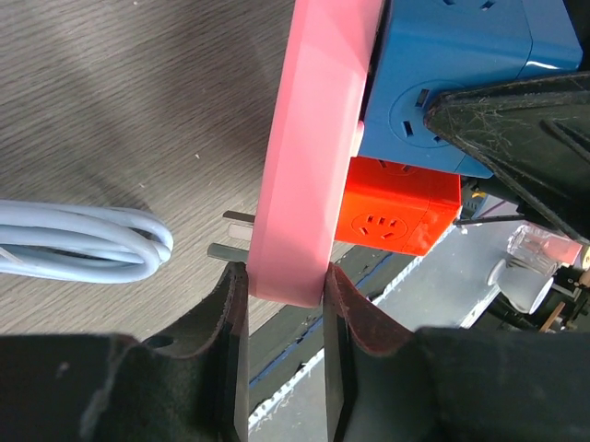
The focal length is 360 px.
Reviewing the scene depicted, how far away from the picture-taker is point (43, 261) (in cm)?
15.3

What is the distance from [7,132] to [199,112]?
0.085 metres

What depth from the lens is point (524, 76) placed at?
111 millimetres

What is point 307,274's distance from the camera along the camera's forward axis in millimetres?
131

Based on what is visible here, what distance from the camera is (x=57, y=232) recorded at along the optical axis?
0.139m

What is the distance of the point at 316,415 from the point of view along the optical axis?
483 millimetres

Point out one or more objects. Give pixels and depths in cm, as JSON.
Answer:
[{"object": "pink triangle", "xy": [313, 138], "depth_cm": 12.4}, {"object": "red cube", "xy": [396, 216], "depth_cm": 18.7}]

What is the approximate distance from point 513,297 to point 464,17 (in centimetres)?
79.9

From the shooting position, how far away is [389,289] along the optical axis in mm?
459

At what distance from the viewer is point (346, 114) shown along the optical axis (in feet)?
0.406

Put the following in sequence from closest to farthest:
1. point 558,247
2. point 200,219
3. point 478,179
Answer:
point 200,219 < point 478,179 < point 558,247

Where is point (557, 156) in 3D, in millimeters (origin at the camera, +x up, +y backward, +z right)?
(23, -122, 89)

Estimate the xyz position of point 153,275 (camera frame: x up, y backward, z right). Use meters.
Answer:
(-0.033, -0.222, -0.088)

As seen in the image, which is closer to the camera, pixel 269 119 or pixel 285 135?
pixel 285 135

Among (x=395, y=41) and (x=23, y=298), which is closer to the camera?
(x=395, y=41)

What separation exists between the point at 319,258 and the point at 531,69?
89 millimetres

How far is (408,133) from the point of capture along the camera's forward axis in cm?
13.8

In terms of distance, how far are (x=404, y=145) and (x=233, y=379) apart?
0.107m
